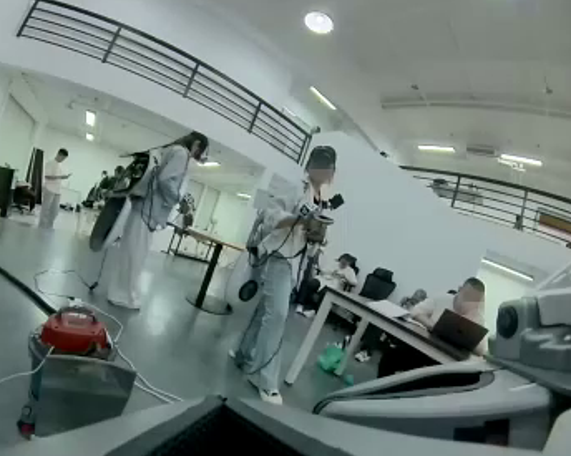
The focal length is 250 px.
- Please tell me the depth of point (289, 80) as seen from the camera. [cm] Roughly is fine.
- 571 cm
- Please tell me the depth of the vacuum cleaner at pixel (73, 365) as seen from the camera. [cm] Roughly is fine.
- 46 cm
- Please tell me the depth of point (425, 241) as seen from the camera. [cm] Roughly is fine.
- 391 cm
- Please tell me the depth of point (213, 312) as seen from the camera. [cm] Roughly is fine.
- 235 cm
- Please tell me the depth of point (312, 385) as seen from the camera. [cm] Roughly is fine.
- 173 cm
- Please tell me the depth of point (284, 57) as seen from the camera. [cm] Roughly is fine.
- 537 cm
